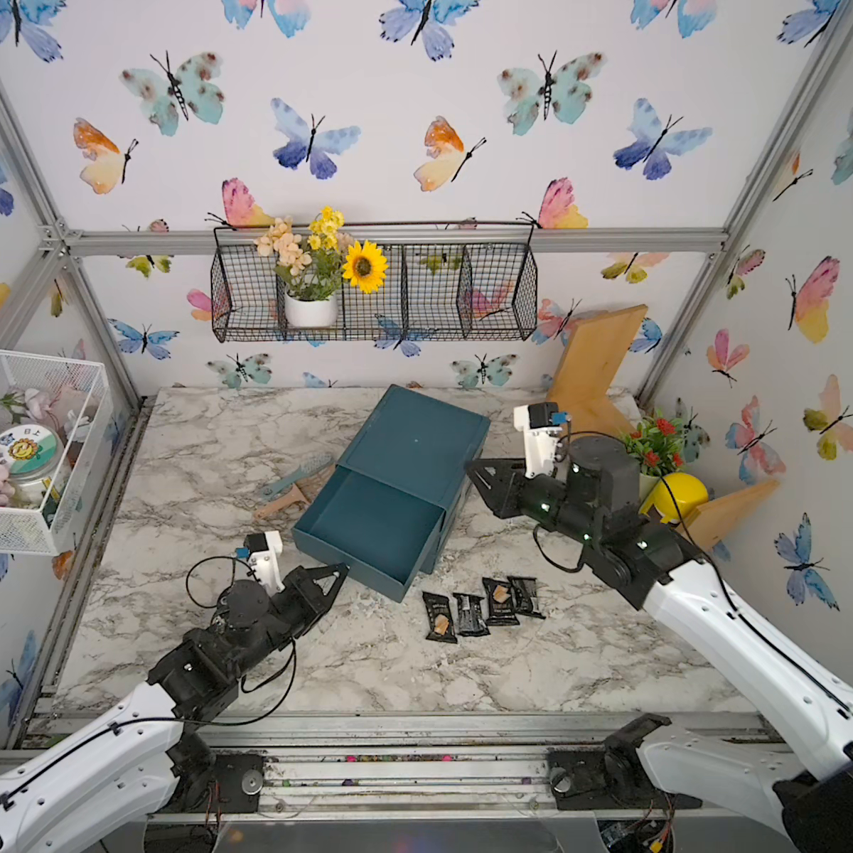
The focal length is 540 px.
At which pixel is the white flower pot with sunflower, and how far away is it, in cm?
(321, 256), 87.5 cm
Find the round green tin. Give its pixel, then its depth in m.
(32, 451), 0.665 m
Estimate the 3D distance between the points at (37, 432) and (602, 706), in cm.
89.7
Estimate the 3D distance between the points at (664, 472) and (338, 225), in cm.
64.8
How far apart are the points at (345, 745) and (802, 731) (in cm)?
57.7
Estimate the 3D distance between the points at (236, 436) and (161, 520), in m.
0.240
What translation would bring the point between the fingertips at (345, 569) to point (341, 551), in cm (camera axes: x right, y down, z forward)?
-0.5, -3.1, -2.7
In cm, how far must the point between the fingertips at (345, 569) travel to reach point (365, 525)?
7.5
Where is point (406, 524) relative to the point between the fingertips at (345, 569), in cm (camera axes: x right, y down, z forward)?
8.9, -5.9, 3.3
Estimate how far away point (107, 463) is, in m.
1.182
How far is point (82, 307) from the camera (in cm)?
102.9
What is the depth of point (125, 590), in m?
0.940
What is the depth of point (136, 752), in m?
0.520
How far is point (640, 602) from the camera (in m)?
0.538
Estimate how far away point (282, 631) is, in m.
0.660
